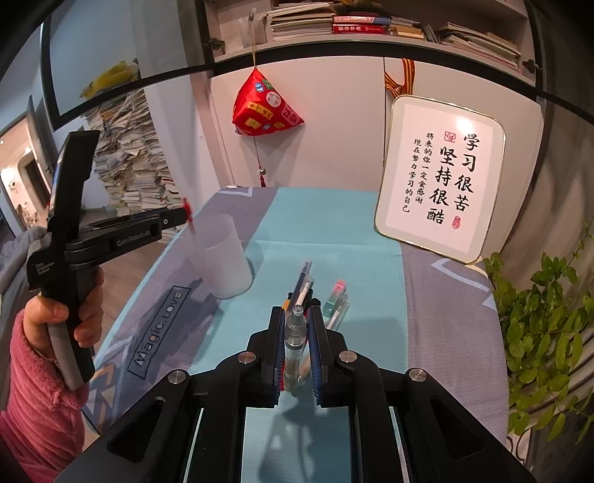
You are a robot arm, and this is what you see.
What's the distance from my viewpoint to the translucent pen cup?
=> 265 millimetres
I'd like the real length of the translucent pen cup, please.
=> 116 millimetres
